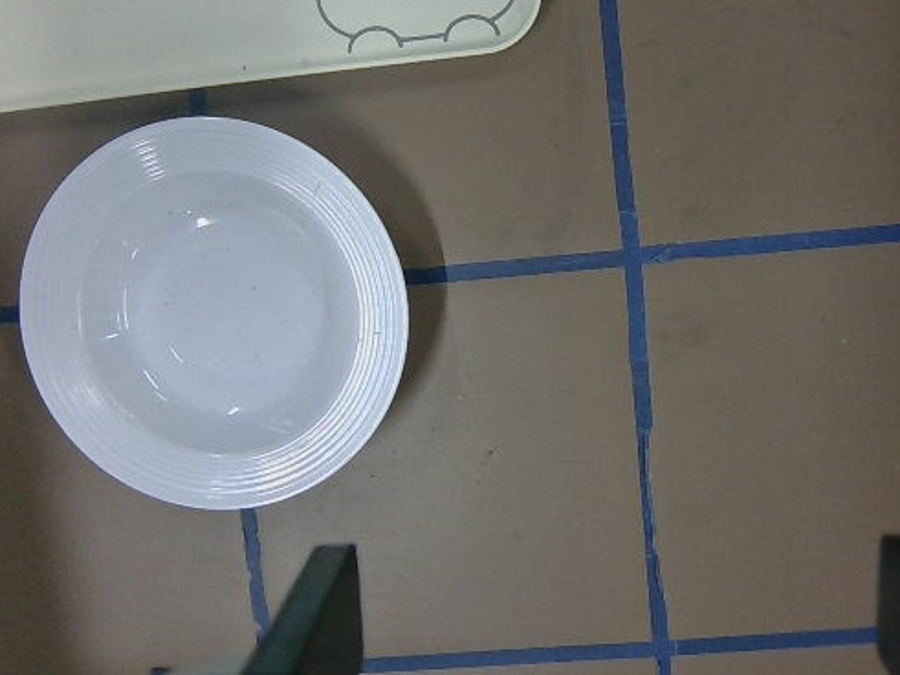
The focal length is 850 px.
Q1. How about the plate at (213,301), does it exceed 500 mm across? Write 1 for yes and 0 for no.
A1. 0

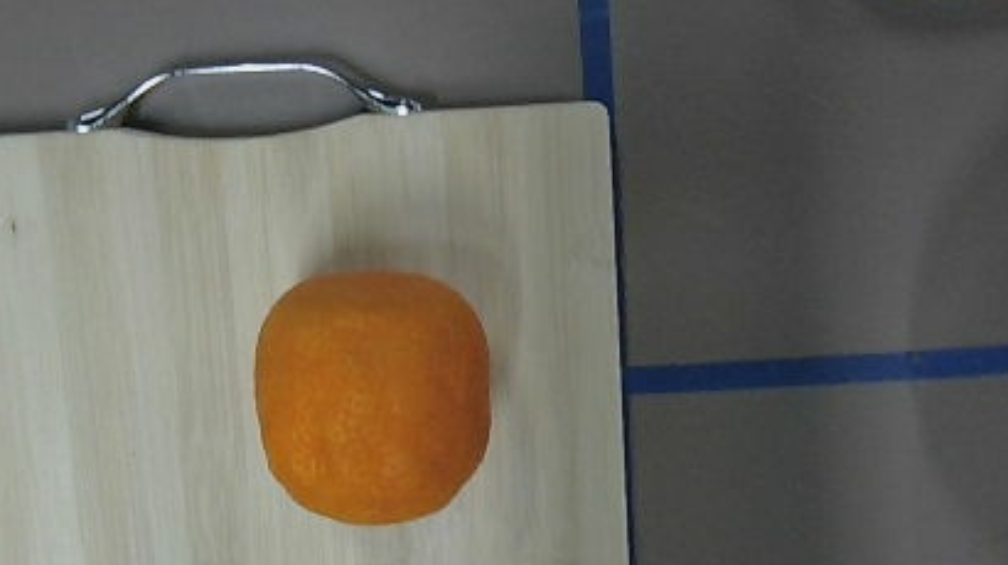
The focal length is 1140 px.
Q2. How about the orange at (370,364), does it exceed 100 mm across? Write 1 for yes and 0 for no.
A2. 0

